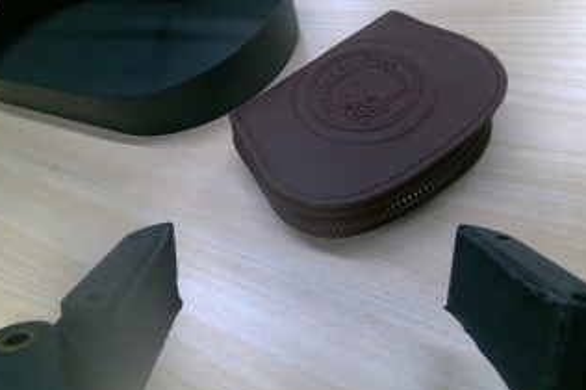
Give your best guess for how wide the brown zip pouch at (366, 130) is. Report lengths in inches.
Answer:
4.3 inches
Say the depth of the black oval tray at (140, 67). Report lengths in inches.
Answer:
11.1 inches
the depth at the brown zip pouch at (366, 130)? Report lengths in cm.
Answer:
16.0 centimeters
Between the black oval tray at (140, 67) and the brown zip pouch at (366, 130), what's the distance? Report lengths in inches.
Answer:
7.6 inches
